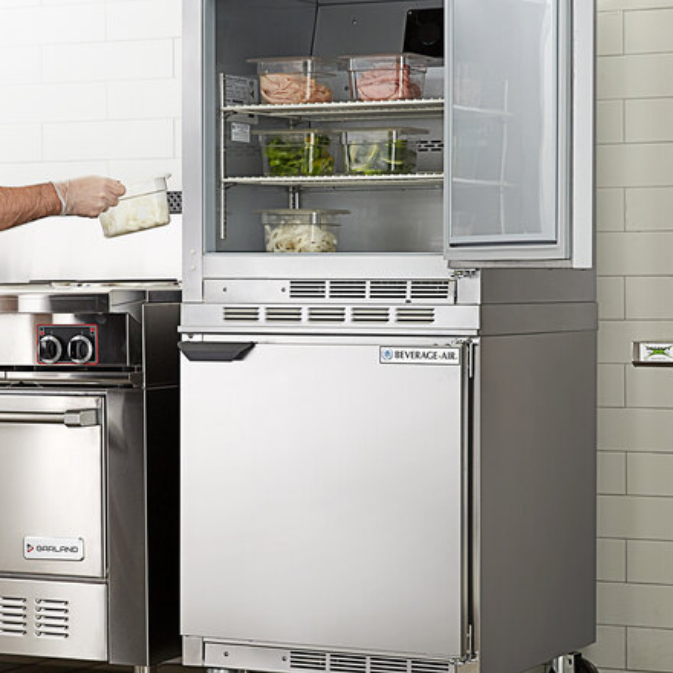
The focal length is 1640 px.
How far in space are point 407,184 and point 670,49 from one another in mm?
787

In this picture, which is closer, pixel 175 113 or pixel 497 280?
pixel 497 280

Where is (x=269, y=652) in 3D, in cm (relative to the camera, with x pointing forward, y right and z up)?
(403, -16, -78)

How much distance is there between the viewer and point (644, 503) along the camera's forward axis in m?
4.45

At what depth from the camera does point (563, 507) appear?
4.24 meters

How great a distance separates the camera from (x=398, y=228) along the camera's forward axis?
451cm

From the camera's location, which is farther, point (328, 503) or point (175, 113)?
point (175, 113)

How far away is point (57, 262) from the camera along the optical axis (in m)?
4.99

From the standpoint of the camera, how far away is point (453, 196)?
3.86 m

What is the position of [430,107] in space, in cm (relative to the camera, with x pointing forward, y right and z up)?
(412, 23, 57)

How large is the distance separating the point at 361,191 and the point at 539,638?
4.30 feet

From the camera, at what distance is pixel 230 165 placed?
4.28 m

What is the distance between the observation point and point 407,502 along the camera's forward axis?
153 inches

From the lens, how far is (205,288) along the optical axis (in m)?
4.16

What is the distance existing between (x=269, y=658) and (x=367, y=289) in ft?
3.07

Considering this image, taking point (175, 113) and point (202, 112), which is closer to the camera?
point (202, 112)

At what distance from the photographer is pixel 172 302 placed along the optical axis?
13.9 ft

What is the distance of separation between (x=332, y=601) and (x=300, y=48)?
153 centimetres

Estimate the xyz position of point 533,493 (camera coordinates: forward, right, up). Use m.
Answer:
(4.08, 0.49, -0.39)

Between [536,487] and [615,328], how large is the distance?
60 centimetres

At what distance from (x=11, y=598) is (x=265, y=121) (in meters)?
1.43
